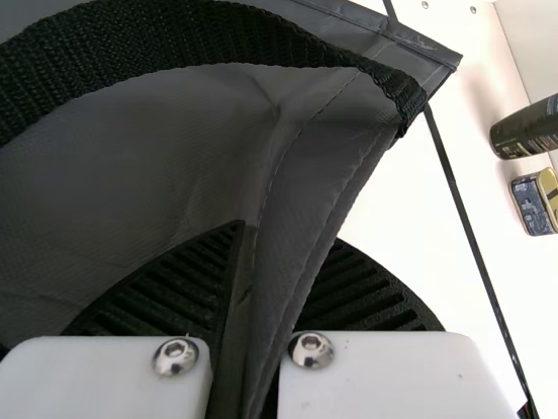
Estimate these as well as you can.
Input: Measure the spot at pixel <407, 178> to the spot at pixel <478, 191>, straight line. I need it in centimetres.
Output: 14.2
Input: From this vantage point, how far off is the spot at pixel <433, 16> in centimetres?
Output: 58.5
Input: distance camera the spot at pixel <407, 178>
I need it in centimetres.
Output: 48.1
